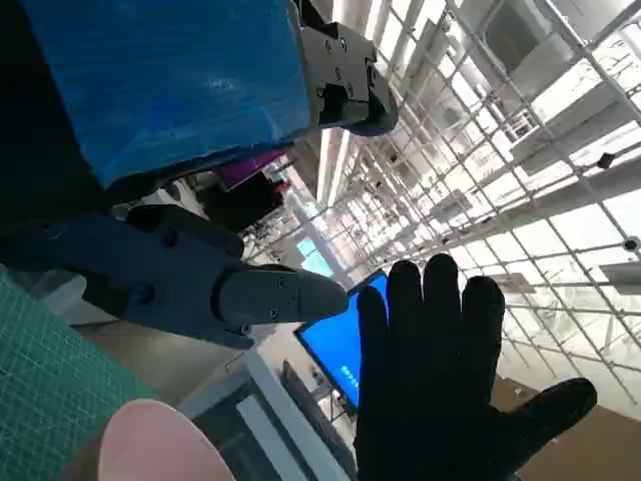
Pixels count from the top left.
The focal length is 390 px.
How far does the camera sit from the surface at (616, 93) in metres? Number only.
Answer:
2.22
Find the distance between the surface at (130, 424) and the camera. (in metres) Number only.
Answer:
0.29
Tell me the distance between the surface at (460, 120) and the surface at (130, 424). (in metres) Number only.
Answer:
3.93
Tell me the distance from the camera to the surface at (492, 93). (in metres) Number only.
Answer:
3.12
